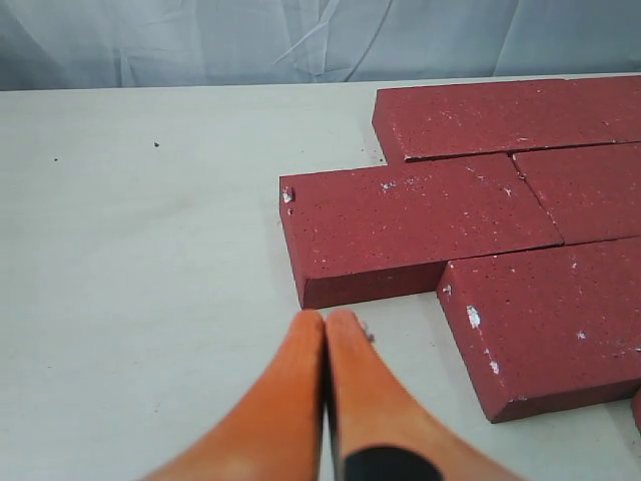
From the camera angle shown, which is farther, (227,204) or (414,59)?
(414,59)

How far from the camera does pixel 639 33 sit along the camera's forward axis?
2.294 ft

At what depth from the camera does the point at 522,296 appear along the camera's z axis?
1.307 ft

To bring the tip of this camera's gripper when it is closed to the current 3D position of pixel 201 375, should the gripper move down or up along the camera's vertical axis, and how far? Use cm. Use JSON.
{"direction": "down", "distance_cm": 9.2}

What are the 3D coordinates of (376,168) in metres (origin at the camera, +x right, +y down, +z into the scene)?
(0.056, -0.048, 0.486)

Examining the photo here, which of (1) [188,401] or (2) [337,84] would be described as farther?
(2) [337,84]

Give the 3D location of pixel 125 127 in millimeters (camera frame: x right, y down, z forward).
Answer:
(-224, -104, 573)

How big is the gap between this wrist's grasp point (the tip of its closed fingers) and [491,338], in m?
0.289

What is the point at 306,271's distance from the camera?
40.2cm

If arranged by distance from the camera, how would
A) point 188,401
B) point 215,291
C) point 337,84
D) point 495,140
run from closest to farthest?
point 188,401 → point 215,291 → point 495,140 → point 337,84

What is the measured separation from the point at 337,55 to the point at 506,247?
35.7 cm

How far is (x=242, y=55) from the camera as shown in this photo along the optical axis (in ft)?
2.091

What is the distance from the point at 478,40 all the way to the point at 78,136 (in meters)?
0.519

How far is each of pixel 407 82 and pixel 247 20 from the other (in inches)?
9.17

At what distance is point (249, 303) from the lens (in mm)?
434

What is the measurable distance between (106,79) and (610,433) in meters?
0.655

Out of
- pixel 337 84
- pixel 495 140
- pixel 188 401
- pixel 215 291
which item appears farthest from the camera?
pixel 337 84

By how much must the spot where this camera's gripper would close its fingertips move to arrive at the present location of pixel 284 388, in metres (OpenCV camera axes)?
(-0.007, -0.004, -0.038)

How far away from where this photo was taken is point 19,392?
37.1 centimetres

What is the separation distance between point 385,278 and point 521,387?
0.426 feet

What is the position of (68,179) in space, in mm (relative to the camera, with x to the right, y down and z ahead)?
(-259, -39, 513)

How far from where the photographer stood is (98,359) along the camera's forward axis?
39.2cm

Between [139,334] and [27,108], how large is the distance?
1.120 ft

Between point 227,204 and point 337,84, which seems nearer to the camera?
point 227,204

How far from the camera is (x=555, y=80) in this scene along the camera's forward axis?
61.0 centimetres

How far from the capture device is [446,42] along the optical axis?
0.667m

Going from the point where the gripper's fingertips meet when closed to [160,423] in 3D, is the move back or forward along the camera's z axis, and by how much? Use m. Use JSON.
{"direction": "forward", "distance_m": 0.244}
